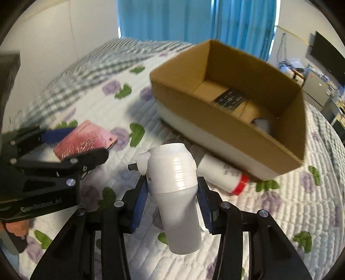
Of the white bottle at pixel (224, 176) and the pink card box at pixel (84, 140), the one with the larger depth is the white bottle.
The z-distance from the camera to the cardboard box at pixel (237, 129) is one hundred twenty-five millimetres.
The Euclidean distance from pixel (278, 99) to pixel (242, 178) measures two hundred millimetres.
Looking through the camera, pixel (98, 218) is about sixty-two millimetres away.
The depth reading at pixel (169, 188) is ninety-two millimetres.
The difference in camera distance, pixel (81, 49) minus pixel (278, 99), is two hundred ninety-four millimetres.
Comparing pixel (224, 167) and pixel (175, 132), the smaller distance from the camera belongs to pixel (224, 167).
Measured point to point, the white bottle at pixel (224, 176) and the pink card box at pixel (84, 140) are one hundred eighty-three millimetres apart.
